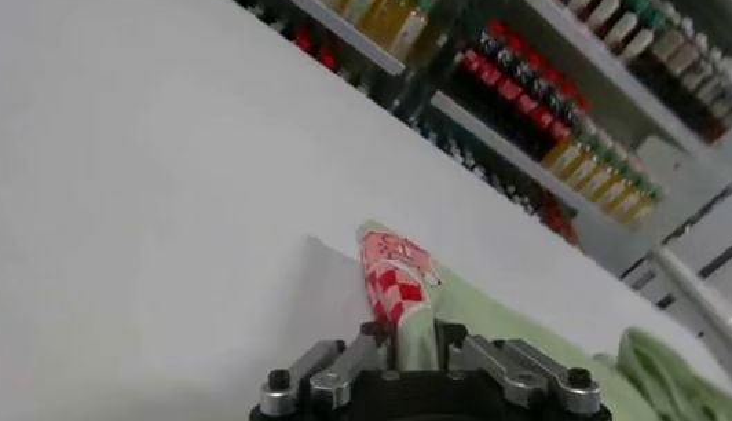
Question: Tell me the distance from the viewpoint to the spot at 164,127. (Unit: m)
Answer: Approximately 0.281 m

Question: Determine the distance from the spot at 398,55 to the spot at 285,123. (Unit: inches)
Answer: Approximately 37.1 in

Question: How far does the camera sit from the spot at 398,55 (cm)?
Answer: Approximately 124.4 cm

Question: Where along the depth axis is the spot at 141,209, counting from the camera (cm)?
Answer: Approximately 22.4 cm

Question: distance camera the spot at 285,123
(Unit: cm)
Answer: Approximately 38.2 cm

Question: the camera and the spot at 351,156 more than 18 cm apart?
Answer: Yes

